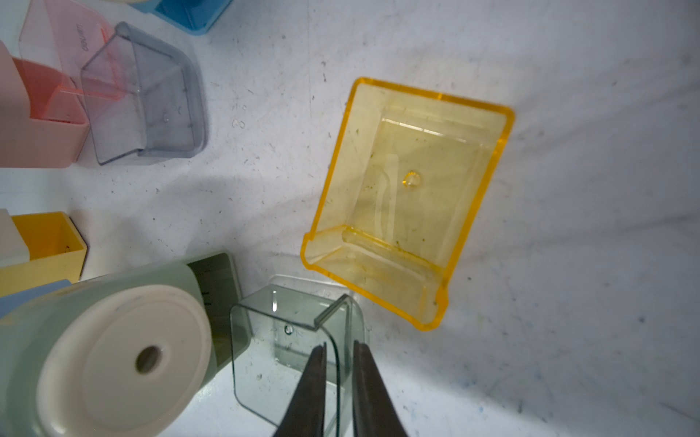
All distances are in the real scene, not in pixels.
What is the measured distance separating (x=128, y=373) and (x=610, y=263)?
162 millimetres

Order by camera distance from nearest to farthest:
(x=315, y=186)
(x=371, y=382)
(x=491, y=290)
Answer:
(x=371, y=382) < (x=491, y=290) < (x=315, y=186)

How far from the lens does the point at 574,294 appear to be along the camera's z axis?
0.083 m

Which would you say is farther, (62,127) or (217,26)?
(62,127)

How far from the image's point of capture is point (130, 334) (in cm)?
8.5

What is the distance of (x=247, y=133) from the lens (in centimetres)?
12.8

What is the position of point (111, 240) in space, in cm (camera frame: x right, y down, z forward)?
(-18.6, 1.7, 20.0)

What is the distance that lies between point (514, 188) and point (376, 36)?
0.244 ft

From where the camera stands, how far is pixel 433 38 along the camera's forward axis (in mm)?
89

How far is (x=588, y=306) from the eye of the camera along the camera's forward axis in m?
0.082

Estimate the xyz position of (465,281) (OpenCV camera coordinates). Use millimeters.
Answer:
(49, 23, 96)

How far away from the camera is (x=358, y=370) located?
0.080 metres

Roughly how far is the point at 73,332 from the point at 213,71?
122 mm

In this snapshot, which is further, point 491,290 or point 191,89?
point 191,89

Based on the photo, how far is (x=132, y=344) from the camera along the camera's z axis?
0.278 ft

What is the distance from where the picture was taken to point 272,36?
115 mm

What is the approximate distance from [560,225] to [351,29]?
0.103 meters
